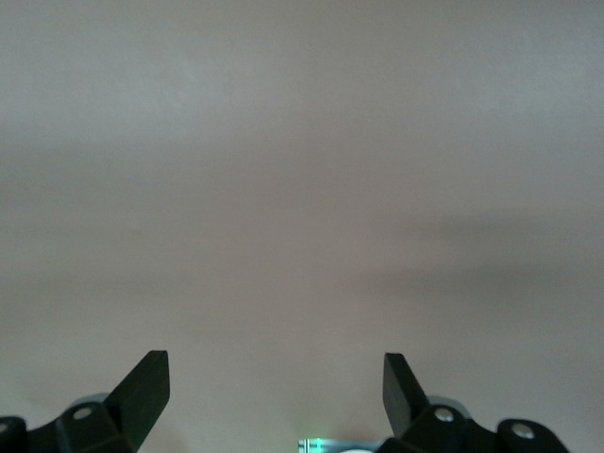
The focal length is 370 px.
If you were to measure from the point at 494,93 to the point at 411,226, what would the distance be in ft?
0.701

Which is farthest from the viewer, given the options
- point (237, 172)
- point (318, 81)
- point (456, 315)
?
point (456, 315)

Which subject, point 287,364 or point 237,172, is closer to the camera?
point 237,172

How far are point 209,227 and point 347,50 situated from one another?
32.7 cm

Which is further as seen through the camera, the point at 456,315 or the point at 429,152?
the point at 456,315

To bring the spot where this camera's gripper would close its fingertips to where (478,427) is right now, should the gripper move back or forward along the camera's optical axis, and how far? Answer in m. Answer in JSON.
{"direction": "back", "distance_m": 0.057}

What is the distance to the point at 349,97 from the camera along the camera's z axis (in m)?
0.511

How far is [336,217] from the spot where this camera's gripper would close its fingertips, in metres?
0.402

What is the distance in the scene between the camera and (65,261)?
59.6 centimetres

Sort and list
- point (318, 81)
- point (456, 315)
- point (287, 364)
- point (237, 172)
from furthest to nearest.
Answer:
point (287, 364), point (456, 315), point (237, 172), point (318, 81)

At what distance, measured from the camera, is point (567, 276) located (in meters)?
0.558

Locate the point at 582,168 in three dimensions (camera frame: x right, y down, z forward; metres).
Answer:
(0.399, -0.085, 0.518)

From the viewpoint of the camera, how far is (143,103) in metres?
0.528

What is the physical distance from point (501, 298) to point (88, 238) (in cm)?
66.6

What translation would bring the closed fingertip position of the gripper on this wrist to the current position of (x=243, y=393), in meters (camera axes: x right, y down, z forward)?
(-0.097, 0.231, 0.476)

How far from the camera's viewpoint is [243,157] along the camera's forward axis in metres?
0.539

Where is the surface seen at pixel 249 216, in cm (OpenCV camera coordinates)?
(-8.4, -1.7, 56.1)

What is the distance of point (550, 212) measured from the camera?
536 millimetres

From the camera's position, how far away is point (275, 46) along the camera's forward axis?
1.640 feet

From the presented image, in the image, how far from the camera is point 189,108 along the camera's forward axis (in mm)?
526

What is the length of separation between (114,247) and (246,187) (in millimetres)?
241

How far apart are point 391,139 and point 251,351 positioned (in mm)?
410

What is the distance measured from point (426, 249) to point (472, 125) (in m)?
0.191

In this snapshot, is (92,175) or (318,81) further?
(92,175)

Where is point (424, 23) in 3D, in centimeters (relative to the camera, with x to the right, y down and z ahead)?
(16.0, -27.3, 48.3)

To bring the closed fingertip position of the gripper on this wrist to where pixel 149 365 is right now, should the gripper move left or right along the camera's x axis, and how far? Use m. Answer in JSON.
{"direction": "left", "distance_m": 0.046}

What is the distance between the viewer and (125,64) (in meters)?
0.516
